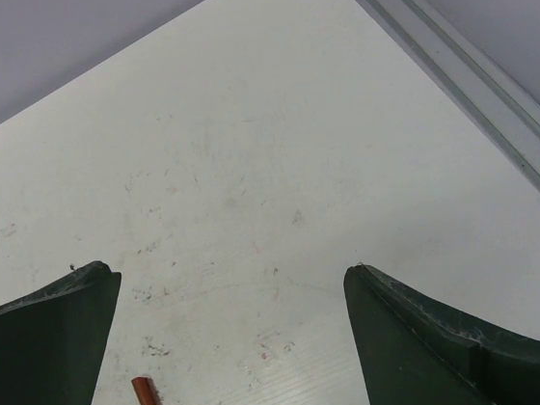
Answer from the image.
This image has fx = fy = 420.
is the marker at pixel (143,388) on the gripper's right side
no
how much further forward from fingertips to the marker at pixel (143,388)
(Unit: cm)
Approx. 4.0 cm.
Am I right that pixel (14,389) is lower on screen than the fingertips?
Yes.
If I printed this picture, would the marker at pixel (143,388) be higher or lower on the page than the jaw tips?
Lower.
